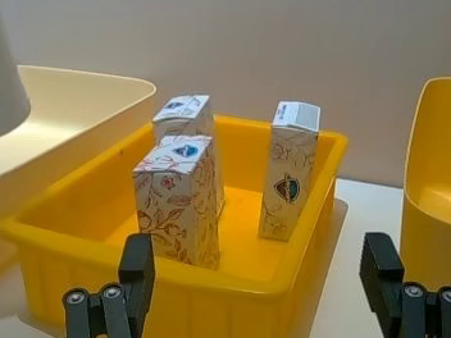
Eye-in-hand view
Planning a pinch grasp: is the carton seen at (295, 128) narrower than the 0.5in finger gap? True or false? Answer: false
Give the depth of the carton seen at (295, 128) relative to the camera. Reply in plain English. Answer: The distance between the lens and the carton seen at (295, 128) is 371mm.
